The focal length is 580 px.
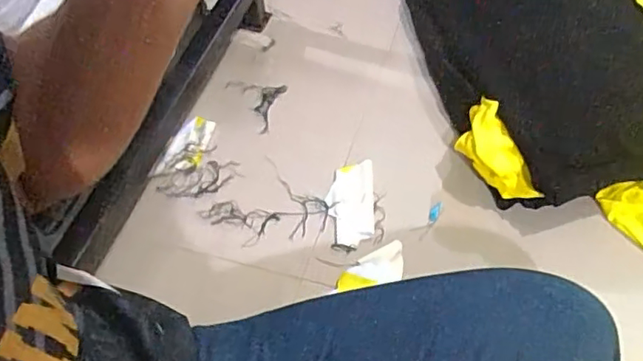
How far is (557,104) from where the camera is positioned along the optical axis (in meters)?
0.936

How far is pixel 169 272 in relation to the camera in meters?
0.727

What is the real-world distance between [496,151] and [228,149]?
36.9 centimetres

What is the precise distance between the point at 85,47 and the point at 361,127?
0.532 meters

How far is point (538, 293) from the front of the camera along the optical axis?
52.6 centimetres

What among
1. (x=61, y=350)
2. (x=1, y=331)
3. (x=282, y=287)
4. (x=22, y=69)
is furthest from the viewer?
(x=282, y=287)

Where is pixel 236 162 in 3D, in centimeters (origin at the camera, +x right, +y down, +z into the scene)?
(-11.8, -2.4, 81.6)

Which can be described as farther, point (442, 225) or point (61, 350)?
point (442, 225)

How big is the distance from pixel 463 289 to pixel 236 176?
382 mm

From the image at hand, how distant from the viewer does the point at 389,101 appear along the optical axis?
2.933 feet

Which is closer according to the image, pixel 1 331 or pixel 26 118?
pixel 1 331

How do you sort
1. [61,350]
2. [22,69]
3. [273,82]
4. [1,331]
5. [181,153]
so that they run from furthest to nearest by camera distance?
1. [273,82]
2. [181,153]
3. [22,69]
4. [61,350]
5. [1,331]

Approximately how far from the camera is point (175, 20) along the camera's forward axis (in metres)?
0.339

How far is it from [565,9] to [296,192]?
1.756 feet

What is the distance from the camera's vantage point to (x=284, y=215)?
0.767 metres

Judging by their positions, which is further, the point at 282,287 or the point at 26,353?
the point at 282,287

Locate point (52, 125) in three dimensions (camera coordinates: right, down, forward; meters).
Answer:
(-0.183, -0.037, 0.407)

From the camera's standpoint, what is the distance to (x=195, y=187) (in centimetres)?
80.1

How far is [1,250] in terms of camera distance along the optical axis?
27.2cm

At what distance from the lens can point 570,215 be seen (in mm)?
738

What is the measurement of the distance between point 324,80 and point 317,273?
1.114 ft

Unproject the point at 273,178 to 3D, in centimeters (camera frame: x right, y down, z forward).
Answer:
(-6.6, -0.3, 79.9)

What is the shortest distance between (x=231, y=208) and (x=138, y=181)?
121 mm
